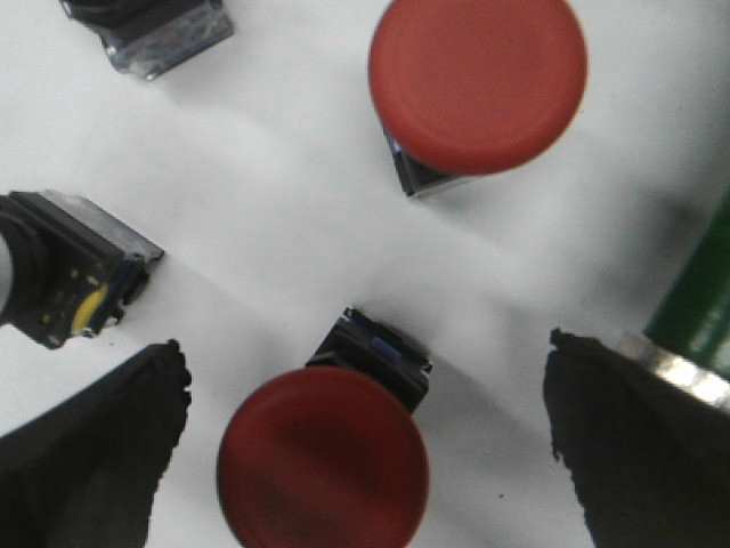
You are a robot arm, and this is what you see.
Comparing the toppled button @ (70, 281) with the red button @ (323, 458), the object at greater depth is the toppled button.
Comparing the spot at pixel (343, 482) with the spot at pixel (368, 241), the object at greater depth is the spot at pixel (368, 241).
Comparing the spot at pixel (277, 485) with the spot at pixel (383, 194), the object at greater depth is the spot at pixel (383, 194).
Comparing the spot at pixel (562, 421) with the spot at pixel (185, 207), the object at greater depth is the spot at pixel (185, 207).
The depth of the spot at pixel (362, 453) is 9.9 centimetres.
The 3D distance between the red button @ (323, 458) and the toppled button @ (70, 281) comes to 8.5 centimetres.
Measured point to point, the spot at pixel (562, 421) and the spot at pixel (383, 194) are 8.8 centimetres apart.
